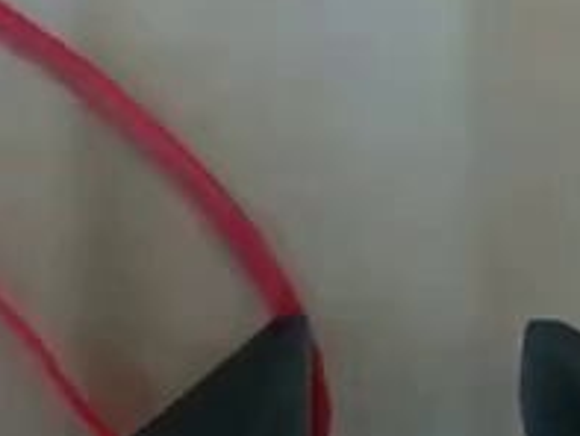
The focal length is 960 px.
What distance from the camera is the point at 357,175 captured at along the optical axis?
10.5 centimetres

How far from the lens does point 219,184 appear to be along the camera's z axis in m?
0.10

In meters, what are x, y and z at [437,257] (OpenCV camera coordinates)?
(0.017, 0.005, 0.109)

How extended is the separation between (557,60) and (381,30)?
0.02m

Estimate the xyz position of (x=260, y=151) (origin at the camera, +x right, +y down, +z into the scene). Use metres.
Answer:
(-0.003, -0.007, 0.102)

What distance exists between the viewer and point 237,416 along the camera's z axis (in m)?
0.08

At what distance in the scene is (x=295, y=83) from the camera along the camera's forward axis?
0.10 m

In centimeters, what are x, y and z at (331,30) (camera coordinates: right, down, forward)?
(0.5, -2.0, 10.3)

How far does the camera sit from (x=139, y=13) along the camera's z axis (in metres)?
0.10

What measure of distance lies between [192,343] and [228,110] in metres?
0.03

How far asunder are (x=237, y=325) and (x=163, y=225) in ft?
0.04

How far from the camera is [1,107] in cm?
9.4

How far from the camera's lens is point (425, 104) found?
10.7 centimetres

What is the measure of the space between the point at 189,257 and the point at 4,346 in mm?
20

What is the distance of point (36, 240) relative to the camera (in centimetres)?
9.6

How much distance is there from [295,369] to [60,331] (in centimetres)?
2.4

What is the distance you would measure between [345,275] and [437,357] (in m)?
0.01

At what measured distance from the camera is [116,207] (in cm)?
9.8
